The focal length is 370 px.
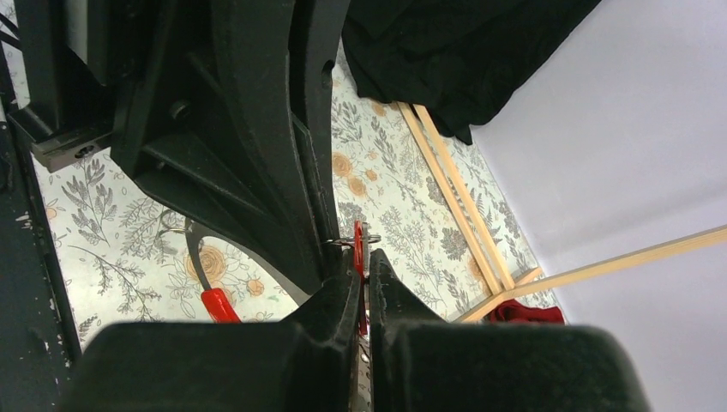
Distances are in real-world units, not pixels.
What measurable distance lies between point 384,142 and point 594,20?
0.397m

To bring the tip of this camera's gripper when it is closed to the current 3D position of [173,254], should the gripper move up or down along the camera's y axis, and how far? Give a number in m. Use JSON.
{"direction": "down", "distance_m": 0.026}

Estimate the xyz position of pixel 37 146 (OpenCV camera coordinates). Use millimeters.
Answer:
(-91, -18, 102)

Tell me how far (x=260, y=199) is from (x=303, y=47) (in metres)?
0.051

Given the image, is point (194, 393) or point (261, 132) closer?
point (194, 393)

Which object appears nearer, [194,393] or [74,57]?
[194,393]

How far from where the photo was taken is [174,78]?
0.306 feet

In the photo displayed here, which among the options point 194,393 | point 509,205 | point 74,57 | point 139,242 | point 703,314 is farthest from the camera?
point 509,205

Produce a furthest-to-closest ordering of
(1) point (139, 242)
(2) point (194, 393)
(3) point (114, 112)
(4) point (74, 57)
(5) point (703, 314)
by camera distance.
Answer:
1. (5) point (703, 314)
2. (1) point (139, 242)
3. (3) point (114, 112)
4. (4) point (74, 57)
5. (2) point (194, 393)

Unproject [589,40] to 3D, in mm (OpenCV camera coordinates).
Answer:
(371, -282, 611)

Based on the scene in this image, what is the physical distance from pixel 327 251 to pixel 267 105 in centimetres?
6.1

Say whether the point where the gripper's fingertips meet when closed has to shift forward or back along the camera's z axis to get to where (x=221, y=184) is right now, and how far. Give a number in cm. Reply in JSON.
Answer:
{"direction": "back", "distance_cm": 2.9}

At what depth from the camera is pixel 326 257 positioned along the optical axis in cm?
13.6

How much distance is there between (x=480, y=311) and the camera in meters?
0.553

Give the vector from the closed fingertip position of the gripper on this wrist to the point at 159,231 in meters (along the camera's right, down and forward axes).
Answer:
(-0.207, 0.003, 0.221)

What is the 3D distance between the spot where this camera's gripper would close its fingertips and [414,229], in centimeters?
43.1

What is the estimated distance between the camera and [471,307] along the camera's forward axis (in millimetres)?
576

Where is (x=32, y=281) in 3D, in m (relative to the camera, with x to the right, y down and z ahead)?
(-0.274, 0.058, 0.300)

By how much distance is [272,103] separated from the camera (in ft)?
0.304

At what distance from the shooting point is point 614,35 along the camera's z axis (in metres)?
0.584

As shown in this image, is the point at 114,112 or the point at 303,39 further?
the point at 114,112

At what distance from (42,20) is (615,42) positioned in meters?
0.725

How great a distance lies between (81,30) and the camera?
76 millimetres

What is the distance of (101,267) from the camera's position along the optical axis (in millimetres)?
331

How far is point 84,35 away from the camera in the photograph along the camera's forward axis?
0.077m

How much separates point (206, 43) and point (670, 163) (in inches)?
27.45

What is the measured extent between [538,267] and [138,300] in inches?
25.35
